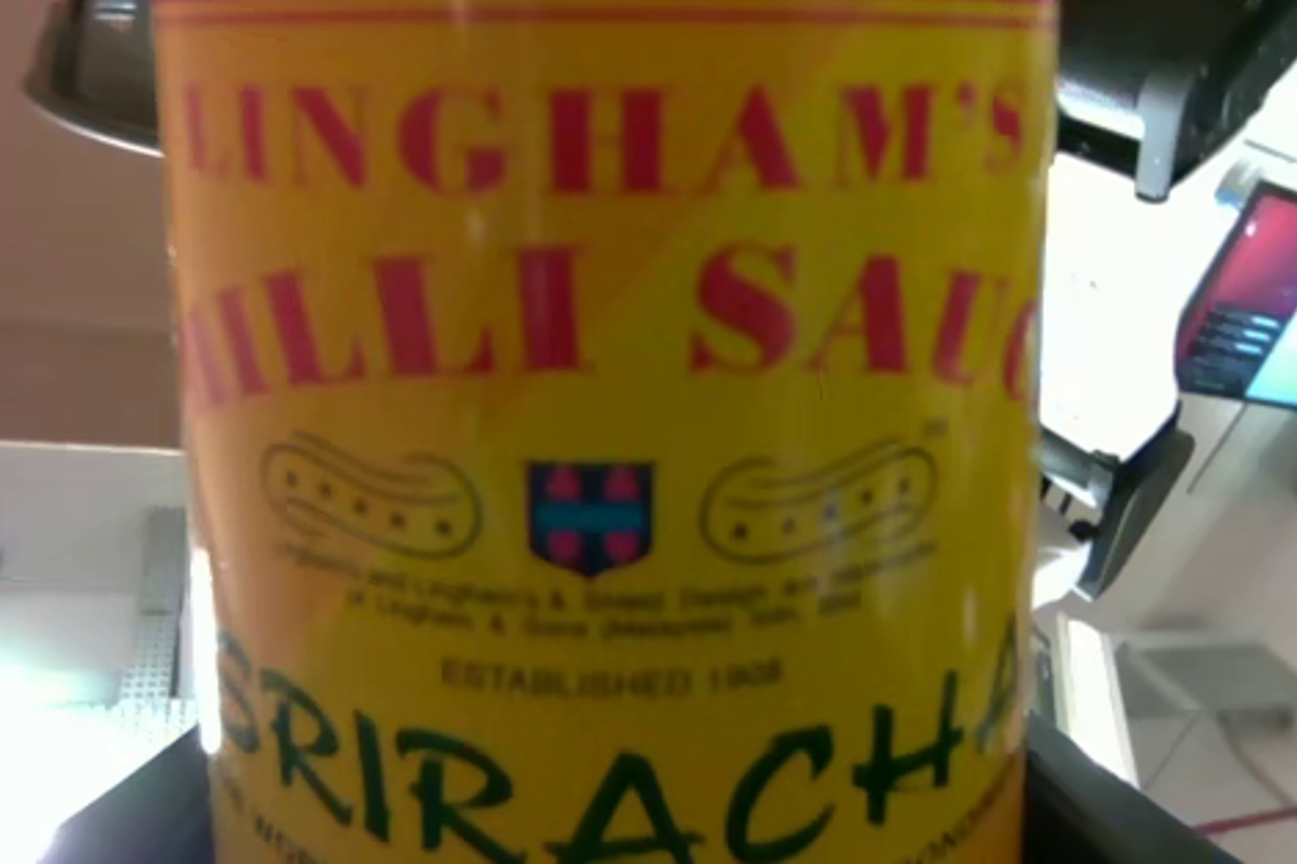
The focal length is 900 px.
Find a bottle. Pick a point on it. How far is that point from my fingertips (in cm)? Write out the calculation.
Where the fingertips would meet: at (630, 693), depth ≈ 9.5 cm
Bottle: at (605, 122), depth ≈ 4.7 cm
Ahead = object depth - fingertip depth = 4.7 - 9.5 = -4.8 cm
Right of the fingertips ≈ -0.1 cm
Down from the fingertips ≈ -4.8 cm
Straight-line distance = √(ahead² + right² + down²) = √((-4.8)² + (-0.1)² + (-4.8)²) = 6.8 cm
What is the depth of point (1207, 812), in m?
3.322
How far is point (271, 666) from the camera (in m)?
0.057
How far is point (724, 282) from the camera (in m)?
0.049
